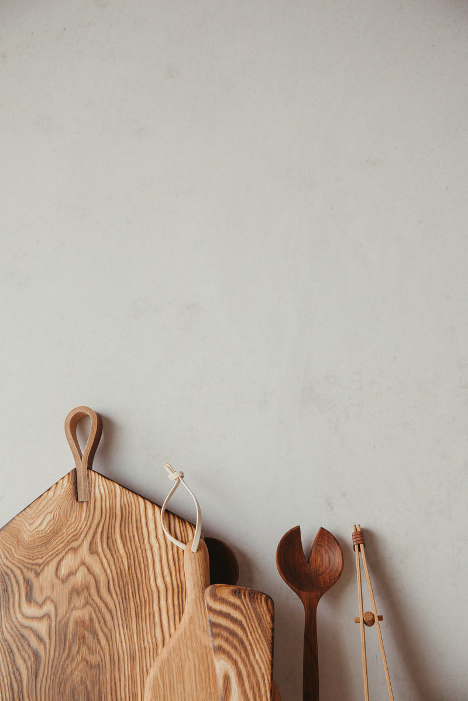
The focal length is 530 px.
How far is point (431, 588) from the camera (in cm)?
57.8
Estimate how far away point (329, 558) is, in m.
0.57
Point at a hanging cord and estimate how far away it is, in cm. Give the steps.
Location: (198, 526)
Endpoints: (168, 462), (192, 551)
Apparent size = sqrt((192 - 168)**2 + (551 - 462)**2) = 92 px
True size ~ 9.6 cm
Distance from the camera = focal length * true size / apparent size = 530 * 9.6 / 92 = 55.3 cm
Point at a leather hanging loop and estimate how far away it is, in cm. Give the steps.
Location: (89, 447)
Endpoints: (83, 406), (83, 500)
Apparent size = 500 - 406 = 94 px
True size ~ 10.6 cm
Distance from the camera = focal length * true size / apparent size = 530 * 10.6 / 94 = 59.8 cm
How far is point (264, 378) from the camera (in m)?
0.62
